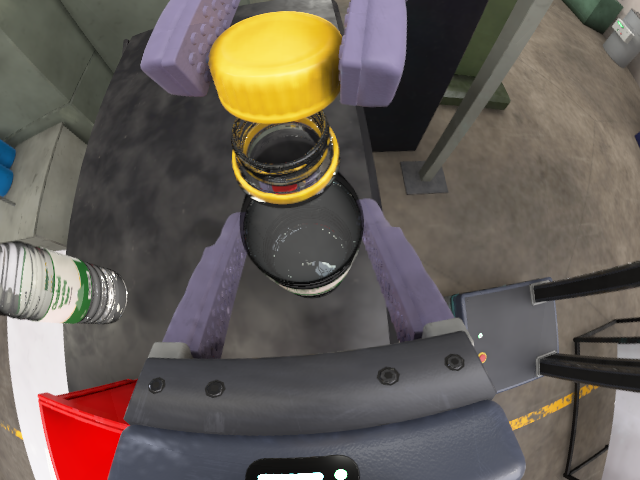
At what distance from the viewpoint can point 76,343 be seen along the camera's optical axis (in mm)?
254

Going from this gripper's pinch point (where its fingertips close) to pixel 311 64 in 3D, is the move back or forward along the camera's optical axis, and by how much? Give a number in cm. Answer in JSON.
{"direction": "back", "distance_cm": 11.9}

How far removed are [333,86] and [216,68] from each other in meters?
0.026

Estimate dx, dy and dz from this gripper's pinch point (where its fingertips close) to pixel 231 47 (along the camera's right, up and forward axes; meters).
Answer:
(-0.009, 0.030, -0.116)

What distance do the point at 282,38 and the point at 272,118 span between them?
0.74 inches

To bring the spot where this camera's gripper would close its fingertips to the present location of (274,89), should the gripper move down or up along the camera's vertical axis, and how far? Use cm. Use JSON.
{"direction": "up", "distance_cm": 1.7}

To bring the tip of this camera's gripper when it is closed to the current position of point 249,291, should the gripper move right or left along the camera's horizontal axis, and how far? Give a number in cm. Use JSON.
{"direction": "left", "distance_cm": 5.8}

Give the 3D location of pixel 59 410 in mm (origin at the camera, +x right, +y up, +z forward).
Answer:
(-184, -120, 120)

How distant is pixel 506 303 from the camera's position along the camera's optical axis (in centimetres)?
108.2

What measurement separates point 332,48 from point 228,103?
0.026 m

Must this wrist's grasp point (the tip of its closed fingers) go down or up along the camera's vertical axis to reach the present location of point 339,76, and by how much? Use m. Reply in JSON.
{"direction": "up", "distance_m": 0.021}

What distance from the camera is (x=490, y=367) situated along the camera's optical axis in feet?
3.334

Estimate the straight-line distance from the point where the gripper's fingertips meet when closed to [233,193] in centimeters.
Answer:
15.7

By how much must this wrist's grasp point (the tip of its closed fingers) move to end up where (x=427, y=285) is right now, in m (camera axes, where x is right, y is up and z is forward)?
(0.046, -0.028, -0.074)

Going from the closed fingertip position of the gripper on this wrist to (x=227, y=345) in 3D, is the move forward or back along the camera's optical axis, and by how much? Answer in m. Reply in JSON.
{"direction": "forward", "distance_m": 0.090}

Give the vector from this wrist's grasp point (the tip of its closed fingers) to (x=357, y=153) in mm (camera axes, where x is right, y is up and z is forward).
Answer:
(51, 82, 139)

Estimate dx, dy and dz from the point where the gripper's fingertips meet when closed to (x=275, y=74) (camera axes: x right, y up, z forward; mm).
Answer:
(2, 19, -119)

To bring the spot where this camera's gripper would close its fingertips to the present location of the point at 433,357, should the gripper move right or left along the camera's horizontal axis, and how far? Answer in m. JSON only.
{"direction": "right", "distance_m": 0.035}

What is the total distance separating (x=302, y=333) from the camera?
26.0 centimetres

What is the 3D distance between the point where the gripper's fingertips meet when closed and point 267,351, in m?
0.152
